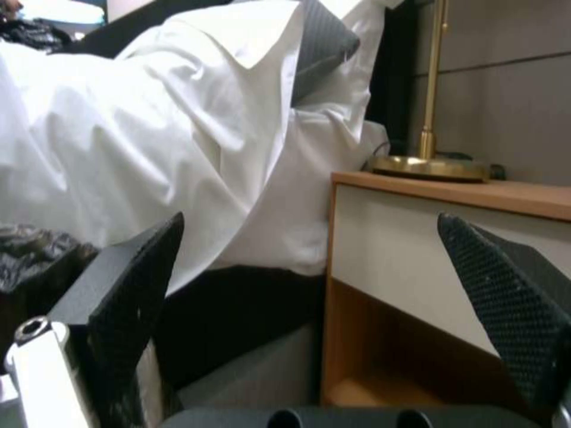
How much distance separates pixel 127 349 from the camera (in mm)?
85

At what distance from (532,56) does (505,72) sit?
0.041 meters

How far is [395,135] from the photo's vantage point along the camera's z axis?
68.3 centimetres

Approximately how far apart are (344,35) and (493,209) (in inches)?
11.97

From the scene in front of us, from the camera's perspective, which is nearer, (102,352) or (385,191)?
(102,352)

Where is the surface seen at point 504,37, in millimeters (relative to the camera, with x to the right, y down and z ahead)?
(422, -255, 558)

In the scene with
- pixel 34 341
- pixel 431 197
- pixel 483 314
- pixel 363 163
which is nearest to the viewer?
pixel 34 341

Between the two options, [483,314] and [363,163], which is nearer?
[483,314]

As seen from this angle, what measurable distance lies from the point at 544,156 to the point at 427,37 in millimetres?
300

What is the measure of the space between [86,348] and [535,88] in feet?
2.353

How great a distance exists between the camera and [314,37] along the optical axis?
1.566 feet

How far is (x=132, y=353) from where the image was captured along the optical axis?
0.087m

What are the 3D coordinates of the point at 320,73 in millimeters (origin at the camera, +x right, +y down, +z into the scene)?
(59, -177, 489)

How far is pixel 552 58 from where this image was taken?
0.513 m

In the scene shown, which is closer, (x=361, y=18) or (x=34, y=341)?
(x=34, y=341)

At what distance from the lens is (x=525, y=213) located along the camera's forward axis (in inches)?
12.24

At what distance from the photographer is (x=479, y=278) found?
0.323ft

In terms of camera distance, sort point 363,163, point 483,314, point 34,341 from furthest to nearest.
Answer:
point 363,163
point 483,314
point 34,341

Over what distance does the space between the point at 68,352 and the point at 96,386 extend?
0.42 inches

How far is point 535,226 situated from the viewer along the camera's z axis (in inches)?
12.22

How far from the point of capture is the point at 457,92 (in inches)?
24.60

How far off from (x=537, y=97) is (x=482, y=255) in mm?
617

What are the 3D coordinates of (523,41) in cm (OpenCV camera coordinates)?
(44.3, -23.9, 53.8)
